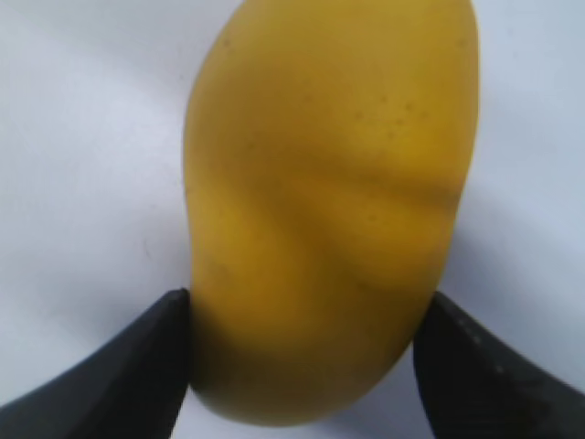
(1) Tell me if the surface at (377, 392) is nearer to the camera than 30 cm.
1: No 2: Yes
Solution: 2: Yes
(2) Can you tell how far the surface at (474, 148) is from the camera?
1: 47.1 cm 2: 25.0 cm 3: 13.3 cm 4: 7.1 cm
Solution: 3: 13.3 cm
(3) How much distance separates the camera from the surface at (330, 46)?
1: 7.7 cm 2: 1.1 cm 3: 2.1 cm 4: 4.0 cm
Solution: 1: 7.7 cm
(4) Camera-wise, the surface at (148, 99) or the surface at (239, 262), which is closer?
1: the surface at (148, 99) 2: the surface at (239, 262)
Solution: 2: the surface at (239, 262)
